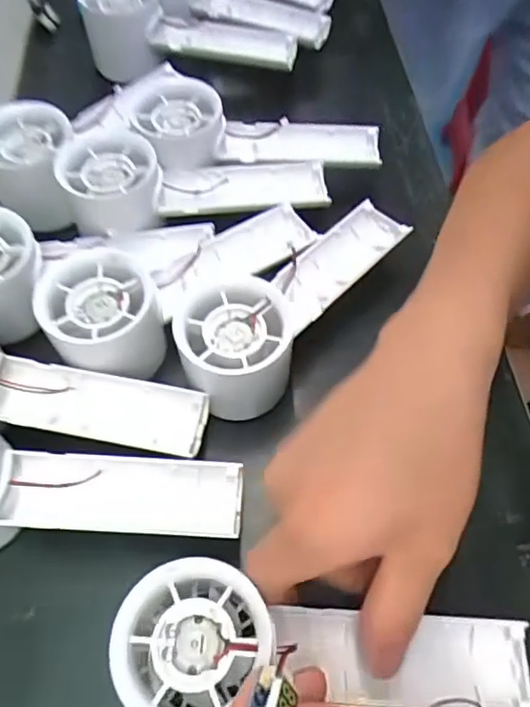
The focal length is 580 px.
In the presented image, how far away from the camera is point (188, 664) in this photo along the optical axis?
21.0 cm

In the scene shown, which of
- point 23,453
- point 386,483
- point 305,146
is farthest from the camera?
point 305,146

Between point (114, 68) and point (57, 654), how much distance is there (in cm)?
41.0

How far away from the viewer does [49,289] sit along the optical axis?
0.946 ft

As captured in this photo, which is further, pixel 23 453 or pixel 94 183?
pixel 94 183

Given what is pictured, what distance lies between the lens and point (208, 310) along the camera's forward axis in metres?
0.29

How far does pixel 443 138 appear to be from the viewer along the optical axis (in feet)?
5.09

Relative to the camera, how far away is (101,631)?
0.26 metres

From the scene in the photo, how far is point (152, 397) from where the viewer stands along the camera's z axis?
28.2 cm

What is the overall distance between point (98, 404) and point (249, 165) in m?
0.18

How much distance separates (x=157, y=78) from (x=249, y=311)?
0.668 feet

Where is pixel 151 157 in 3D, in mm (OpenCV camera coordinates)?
(-66, -115, 339)

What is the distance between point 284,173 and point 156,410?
0.588ft

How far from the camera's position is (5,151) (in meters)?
0.34

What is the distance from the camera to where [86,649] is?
0.843 feet

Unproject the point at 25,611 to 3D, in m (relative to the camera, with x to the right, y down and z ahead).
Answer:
(-0.107, 0.116, 0.258)

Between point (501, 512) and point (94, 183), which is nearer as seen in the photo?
point (501, 512)

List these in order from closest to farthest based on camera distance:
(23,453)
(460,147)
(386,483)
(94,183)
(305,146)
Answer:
1. (386,483)
2. (23,453)
3. (94,183)
4. (305,146)
5. (460,147)

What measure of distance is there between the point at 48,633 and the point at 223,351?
14.8 cm

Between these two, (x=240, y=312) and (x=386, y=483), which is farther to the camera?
(x=240, y=312)

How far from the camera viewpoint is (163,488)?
26.2cm

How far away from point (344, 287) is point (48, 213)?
0.18 metres

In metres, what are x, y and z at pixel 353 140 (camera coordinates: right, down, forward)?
(0.059, -0.143, 0.387)
